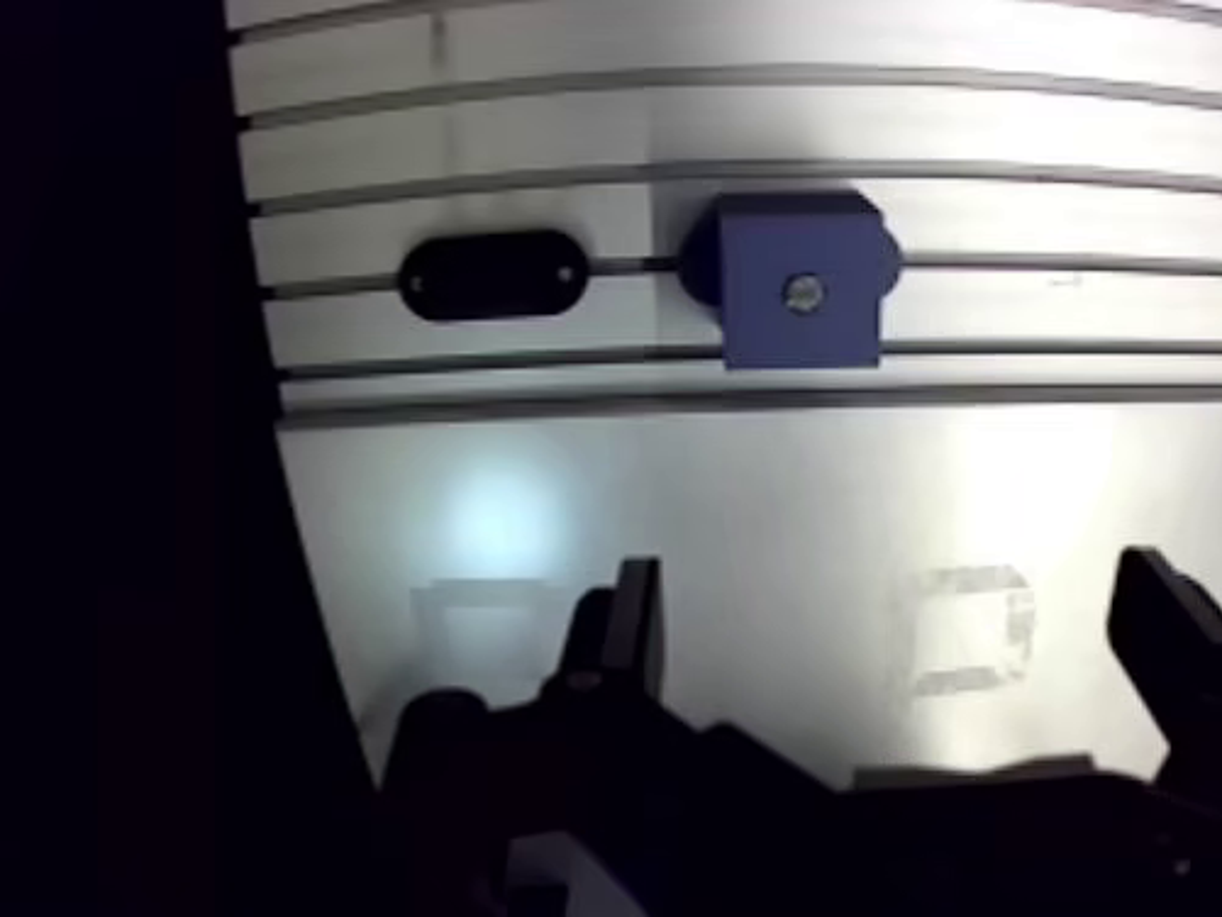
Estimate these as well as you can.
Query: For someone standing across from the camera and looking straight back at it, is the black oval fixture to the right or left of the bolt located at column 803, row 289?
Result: Right
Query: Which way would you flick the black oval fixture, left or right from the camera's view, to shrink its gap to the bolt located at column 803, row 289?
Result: Right
